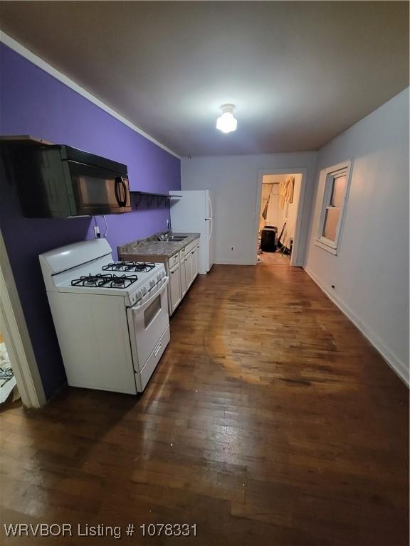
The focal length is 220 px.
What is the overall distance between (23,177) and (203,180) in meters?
4.10

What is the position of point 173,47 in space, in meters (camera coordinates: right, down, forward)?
(-0.21, -1.46, 1.41)

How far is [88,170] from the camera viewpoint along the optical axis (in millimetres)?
1549

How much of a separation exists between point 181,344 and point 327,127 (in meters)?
3.48

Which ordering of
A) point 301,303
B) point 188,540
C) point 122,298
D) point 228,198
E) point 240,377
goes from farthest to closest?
1. point 228,198
2. point 301,303
3. point 240,377
4. point 122,298
5. point 188,540

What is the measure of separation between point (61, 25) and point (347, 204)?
11.1 feet

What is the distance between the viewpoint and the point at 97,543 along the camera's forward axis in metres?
1.01

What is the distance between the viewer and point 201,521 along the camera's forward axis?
1.07 m

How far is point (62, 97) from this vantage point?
171 centimetres

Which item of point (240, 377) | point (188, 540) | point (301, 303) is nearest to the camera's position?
point (188, 540)

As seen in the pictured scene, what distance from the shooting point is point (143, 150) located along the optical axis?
315 cm

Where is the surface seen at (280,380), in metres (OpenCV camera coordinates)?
(0.66, 0.95, 1.92)

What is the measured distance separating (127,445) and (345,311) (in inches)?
116

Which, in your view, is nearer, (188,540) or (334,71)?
(188,540)

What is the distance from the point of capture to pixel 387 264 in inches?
86.3

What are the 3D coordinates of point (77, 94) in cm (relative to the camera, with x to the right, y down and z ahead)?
(-109, -152, 186)

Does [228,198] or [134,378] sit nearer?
[134,378]

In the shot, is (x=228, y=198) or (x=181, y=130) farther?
(x=228, y=198)

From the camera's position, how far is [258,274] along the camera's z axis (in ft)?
15.4

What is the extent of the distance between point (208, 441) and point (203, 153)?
15.8 feet

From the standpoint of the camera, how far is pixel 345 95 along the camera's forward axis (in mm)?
2109

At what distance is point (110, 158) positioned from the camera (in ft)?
7.79

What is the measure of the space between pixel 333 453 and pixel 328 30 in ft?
8.39
